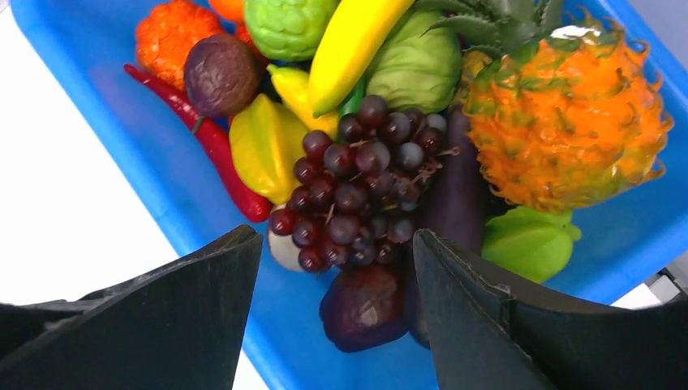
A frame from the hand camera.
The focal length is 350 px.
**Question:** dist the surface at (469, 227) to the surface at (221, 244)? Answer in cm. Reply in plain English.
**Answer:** Roughly 17.6 centimeters.

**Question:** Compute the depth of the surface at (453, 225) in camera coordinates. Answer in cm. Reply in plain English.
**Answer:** It's roughly 23.7 centimeters from the lens.

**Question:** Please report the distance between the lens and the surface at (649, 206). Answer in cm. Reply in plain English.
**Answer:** It's 20.8 centimeters away.

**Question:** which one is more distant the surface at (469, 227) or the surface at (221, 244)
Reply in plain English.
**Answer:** Looks like the surface at (469, 227).

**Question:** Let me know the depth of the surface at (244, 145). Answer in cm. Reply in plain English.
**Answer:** Roughly 25.9 centimeters.

